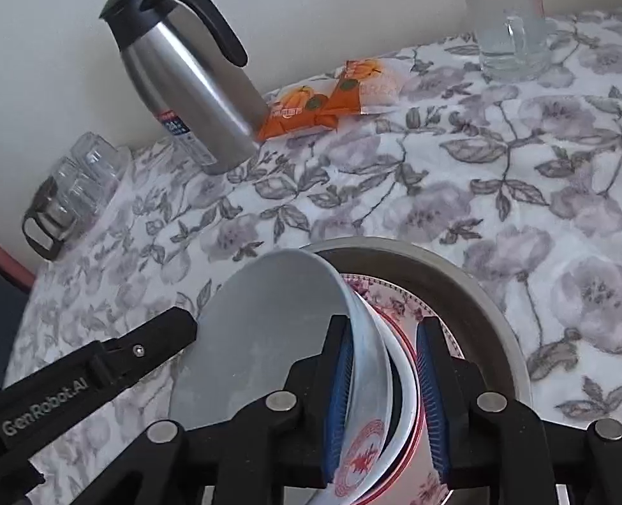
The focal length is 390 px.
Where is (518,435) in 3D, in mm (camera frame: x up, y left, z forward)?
(-36, -37, 60)

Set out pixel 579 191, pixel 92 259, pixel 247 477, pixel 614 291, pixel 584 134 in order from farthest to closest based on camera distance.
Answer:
pixel 92 259 → pixel 584 134 → pixel 579 191 → pixel 614 291 → pixel 247 477

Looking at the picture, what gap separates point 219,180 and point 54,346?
38.5 centimetres

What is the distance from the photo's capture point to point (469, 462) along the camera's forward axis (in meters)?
0.061

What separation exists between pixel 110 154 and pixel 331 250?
0.577 metres

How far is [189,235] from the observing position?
0.465 meters

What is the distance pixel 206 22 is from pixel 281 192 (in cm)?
20.0

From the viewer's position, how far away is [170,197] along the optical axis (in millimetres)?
544

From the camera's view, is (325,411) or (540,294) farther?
(540,294)

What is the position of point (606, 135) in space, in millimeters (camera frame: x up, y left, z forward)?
(100, -253, 258)

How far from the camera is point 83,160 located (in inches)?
24.14

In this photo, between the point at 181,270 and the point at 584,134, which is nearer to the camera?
the point at 584,134

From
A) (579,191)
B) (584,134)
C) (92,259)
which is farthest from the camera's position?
(92,259)

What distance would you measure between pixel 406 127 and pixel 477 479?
36.6cm

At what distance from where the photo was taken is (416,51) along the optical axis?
0.449 m

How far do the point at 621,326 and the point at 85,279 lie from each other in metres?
0.679

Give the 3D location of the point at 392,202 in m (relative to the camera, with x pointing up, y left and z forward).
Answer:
(0.044, -0.071, 0.340)

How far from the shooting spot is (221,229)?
432 mm

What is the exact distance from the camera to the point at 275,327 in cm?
16.3

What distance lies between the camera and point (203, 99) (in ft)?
1.399

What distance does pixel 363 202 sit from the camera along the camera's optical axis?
35.6 centimetres

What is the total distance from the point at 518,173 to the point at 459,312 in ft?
0.504

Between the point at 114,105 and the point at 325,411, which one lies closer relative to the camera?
the point at 325,411
